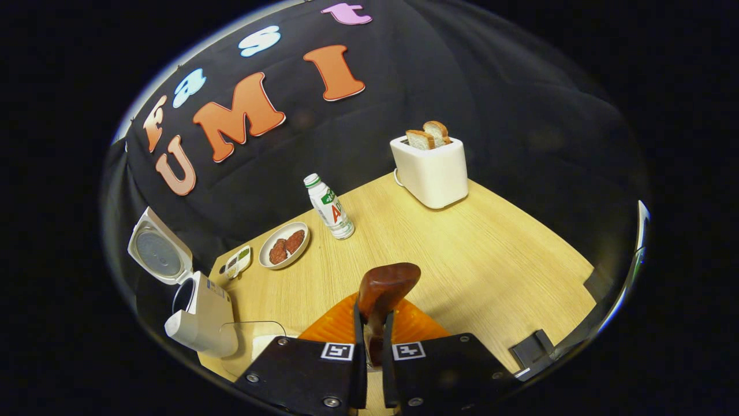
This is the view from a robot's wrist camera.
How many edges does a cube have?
Twelve edges
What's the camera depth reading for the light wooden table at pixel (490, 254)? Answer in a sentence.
The camera is 27.4 cm from the light wooden table at pixel (490, 254).
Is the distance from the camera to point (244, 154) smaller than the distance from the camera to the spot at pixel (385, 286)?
no
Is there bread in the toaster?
Yes, there is.
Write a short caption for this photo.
A gripper holds a brown object over a wooden table with a toaster, a bottle and a plate of food.
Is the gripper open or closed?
The gripper is closed around a dark reddish-brown object.
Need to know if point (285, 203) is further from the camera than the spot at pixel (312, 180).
yes
